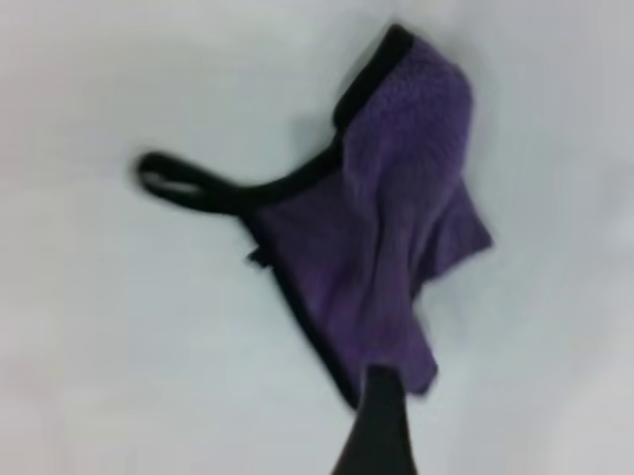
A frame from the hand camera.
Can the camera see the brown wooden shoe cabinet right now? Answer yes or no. no
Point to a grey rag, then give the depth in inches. I can't tell, because I don't see any grey rag.
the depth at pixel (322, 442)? Close to 12.7 in.
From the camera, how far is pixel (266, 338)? Roughly 11.7 in.
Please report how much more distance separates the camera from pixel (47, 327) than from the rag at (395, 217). By about 2.0 in.
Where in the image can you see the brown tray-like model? I can't answer that: there isn't a brown tray-like model in the photo.
